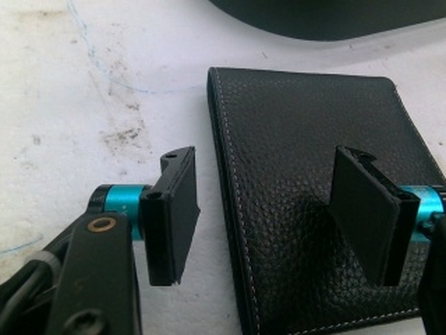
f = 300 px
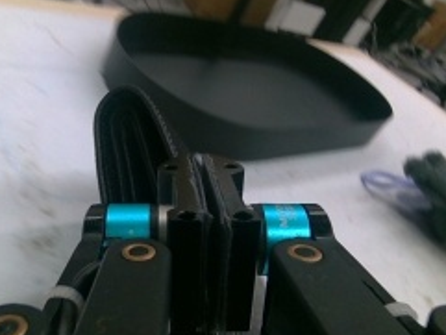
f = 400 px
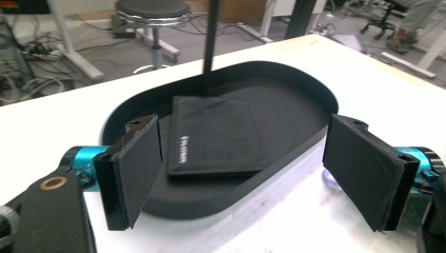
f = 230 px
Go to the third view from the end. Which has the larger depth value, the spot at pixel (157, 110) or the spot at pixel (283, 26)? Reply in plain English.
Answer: My answer is the spot at pixel (283, 26).
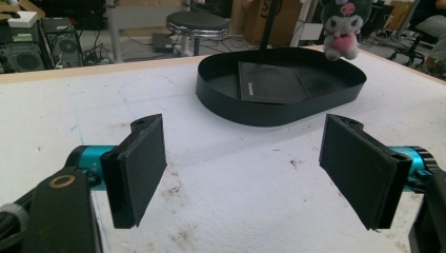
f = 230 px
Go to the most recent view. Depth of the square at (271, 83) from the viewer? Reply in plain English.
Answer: It's about 333 millimetres away.
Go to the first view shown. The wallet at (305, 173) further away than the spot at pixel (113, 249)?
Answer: yes
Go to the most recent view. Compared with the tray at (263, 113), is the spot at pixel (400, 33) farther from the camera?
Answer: yes
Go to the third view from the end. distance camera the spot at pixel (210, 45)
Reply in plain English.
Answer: Estimated at 387 millimetres.
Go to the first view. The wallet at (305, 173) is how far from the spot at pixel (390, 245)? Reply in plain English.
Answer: roughly 46 millimetres
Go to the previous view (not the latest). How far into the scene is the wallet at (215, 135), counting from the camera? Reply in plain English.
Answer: It's 243 millimetres away.
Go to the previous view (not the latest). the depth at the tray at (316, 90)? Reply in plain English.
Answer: Estimated at 330 millimetres.
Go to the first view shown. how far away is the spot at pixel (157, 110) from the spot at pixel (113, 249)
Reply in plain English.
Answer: It's about 96 millimetres.
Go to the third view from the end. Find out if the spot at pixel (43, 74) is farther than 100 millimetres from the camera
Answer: yes
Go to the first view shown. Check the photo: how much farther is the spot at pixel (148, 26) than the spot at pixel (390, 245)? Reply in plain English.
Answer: Around 111 millimetres deeper.
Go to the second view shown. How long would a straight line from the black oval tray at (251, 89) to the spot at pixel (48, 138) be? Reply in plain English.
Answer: Somewhere around 215 millimetres.
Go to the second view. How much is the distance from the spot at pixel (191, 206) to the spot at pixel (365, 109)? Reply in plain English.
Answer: Close to 391 millimetres.
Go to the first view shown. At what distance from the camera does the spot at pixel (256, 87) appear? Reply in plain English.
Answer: Estimated at 145 millimetres.
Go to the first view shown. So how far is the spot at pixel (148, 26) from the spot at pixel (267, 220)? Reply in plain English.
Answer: I'd say 138 millimetres.
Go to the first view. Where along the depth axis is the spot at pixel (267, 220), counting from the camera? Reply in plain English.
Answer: Roughly 109 millimetres from the viewpoint.
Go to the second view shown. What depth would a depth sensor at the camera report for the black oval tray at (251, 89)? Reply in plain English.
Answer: Somewhere near 379 millimetres.
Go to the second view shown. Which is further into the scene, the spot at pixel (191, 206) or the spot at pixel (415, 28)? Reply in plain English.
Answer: It's the spot at pixel (415, 28).
